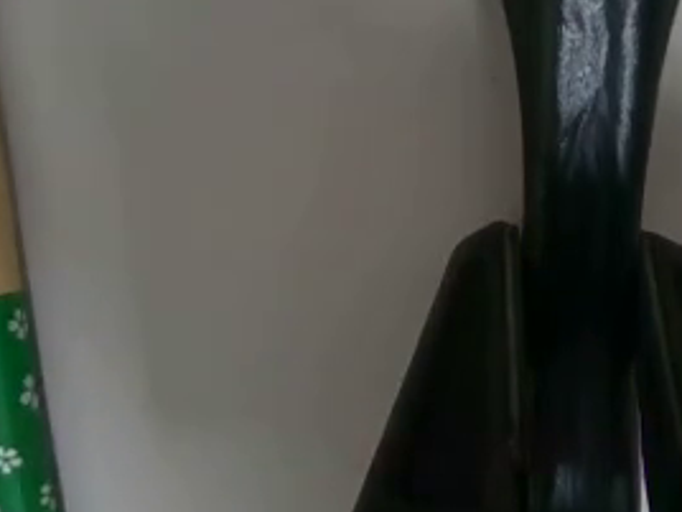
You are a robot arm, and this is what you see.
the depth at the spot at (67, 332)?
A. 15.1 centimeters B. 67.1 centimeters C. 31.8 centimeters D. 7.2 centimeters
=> A
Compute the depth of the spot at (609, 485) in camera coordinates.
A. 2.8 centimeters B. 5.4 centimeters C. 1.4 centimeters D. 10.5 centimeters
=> D
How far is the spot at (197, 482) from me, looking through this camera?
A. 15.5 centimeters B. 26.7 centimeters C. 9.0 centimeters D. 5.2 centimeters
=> A
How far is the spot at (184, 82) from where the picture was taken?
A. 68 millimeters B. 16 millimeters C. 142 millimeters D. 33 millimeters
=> C
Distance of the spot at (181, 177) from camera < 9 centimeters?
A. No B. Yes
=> A
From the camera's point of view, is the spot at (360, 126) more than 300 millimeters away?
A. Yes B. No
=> B
